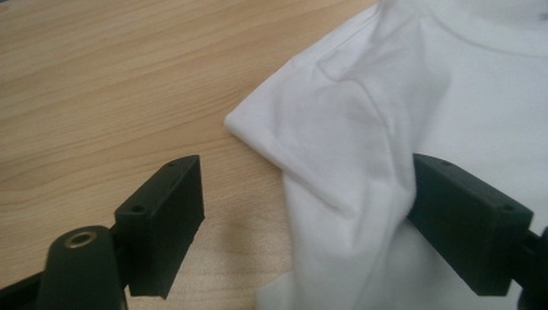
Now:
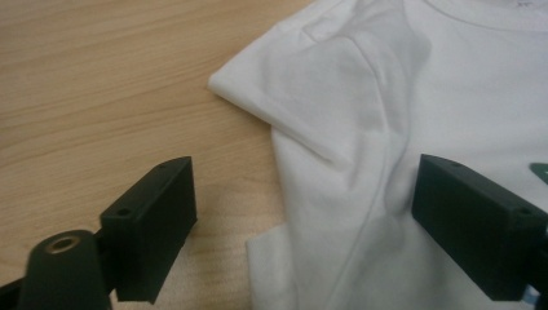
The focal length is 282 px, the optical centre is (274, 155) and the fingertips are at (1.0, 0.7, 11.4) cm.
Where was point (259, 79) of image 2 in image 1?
[271, 122]
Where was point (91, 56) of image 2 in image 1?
[122, 92]
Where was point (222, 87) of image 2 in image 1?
[236, 128]
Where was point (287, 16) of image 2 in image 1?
[302, 49]
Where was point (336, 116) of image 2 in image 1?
[344, 165]
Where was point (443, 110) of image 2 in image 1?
[459, 151]
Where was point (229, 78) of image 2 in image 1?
[243, 119]
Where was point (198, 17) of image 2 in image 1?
[218, 50]
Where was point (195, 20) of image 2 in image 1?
[216, 53]
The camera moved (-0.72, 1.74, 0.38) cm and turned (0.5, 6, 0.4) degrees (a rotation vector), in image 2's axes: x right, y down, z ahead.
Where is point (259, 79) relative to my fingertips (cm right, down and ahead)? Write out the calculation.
In image 1: (271, 122)
Lens distortion: small
Corrected for the turn = (271, 122) rotated by (-0.5, -6, -0.4) degrees = (241, 124)
Disparity in y = 124 - 79 = 45 px
Pixels from centre = 124 - 155 = -31 px
Depth = (focal length · move down - pixels from centre · move ahead) / disparity = (282 · 1.74 - (-31) · 0.38) / 45 = (490.68 - (-11.78)) / 45 = 502.46 / 45 = 11.2 cm
Right of the camera = (x - centre x) · depth / focal length = (259 - 274) · 11.2 / 282 = -0.6 cm
Down from the camera = (y - centre y) · depth / focal length = (79 - 155) · 11.2 / 282 = -3.0 cm
From the fingertips = (right, down, depth) - fingertips = (-0.6, -3.0, 11.2) - (1.0, 0.7, 11.4) = (-1.6, -3.7, -0.2) cm
Would closing now pinch that exact spot? no
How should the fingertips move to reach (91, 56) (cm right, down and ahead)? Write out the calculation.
In image 1: (122, 92)
Lens distortion: small
Corrected for the turn = (122, 92) rotated by (-0.5, -6, -0.4) degrees = (81, 92)
Disparity in y = 92 - 56 = 36 px
Pixels from centre = 92 - 155 = -63 px
Depth = (focal length · move down - pixels from centre · move ahead) / disparity = (282 · 1.74 - (-63) · 0.38) / 36 = (490.68 - (-23.94)) / 36 = 514.62 / 36 = 14.3 cm
Right of the camera = (x - centre x) · depth / focal length = (91 - 274) · 14.3 / 282 = -9.3 cm
Down from the camera = (y - centre y) · depth / focal length = (56 - 155) · 14.3 / 282 = -5.0 cm
From the fingertips = (right, down, depth) - fingertips = (-9.3, -5.0, 14.3) - (1.0, 0.7, 11.4) = (-10.3, -5.7, 2.9) cm
Would closing now pinch that exact spot? no
